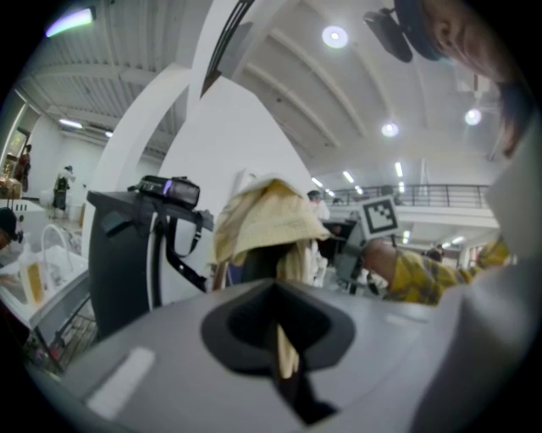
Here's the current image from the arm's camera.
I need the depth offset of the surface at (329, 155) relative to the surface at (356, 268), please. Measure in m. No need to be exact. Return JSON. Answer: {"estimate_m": 5.0}
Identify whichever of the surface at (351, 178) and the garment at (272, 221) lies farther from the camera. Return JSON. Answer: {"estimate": "surface at (351, 178)"}
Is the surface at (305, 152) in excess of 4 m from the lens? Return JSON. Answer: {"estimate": true}
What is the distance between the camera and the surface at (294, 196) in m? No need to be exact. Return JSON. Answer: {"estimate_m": 0.2}
